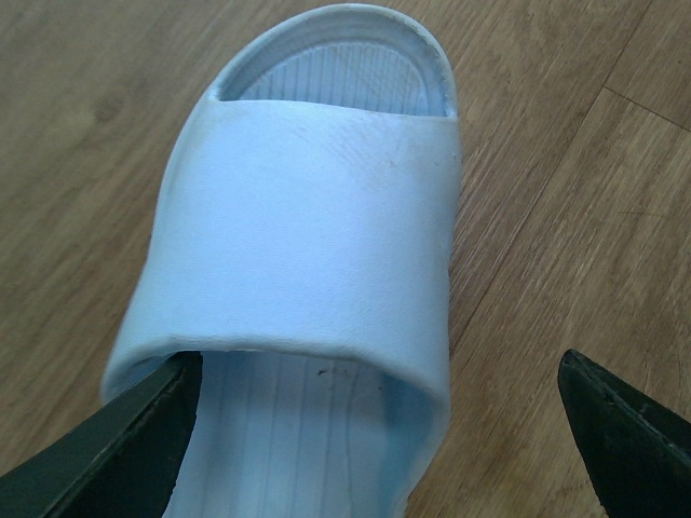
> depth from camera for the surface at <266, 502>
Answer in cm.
It's about 12.5cm away.
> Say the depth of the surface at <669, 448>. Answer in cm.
It's about 6.9cm away.
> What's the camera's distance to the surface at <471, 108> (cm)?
Somewhere near 16.9cm.
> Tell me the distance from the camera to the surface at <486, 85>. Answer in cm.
17.1cm from the camera.
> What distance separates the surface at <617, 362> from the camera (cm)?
It's about 15.3cm away.
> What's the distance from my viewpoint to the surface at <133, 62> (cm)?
Close to 16.9cm.
